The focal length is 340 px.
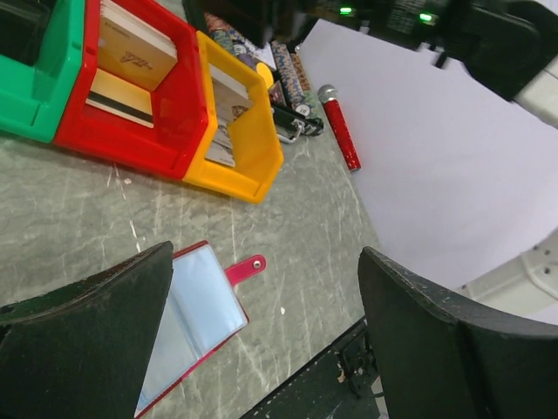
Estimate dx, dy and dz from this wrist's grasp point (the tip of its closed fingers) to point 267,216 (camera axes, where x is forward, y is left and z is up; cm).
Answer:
(34.6, 0.9, 1.0)

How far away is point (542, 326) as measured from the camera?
0.218ft

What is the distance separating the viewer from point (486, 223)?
0.697 meters

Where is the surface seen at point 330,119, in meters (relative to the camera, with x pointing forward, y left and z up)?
(0.855, -0.131, 0.232)

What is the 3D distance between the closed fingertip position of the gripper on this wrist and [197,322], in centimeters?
20.9

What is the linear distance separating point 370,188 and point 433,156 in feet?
0.521

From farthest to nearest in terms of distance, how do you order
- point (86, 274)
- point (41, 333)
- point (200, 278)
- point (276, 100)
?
point (276, 100)
point (200, 278)
point (86, 274)
point (41, 333)

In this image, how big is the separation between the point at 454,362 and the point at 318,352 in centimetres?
42.8

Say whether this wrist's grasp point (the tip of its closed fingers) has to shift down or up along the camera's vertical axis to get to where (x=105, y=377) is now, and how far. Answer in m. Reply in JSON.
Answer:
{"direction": "down", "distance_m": 0.028}

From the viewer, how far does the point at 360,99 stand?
0.839m

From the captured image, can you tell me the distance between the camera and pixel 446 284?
0.751 m

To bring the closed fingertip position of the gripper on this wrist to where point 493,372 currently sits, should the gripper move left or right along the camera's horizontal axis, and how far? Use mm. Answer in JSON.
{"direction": "right", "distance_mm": 42}

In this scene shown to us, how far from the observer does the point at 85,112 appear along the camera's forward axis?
1.076 feet

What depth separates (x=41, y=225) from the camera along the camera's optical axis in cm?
26.4

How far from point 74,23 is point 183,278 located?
0.766 ft

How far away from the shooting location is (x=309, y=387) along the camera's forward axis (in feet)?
1.377

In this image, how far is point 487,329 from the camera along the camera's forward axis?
61 mm

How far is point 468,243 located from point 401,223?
0.145 meters

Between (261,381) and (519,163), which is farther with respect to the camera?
(519,163)

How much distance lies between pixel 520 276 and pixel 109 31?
515 mm

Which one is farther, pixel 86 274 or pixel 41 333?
pixel 86 274

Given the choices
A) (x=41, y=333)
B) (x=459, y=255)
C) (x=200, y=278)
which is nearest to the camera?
(x=41, y=333)

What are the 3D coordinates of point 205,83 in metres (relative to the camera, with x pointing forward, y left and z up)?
(0.370, 0.079, 0.139)

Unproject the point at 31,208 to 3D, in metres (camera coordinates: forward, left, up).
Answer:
(0.264, 0.192, 0.003)

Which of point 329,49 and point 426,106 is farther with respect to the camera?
point 329,49

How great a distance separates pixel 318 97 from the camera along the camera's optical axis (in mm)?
863

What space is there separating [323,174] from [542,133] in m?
0.417
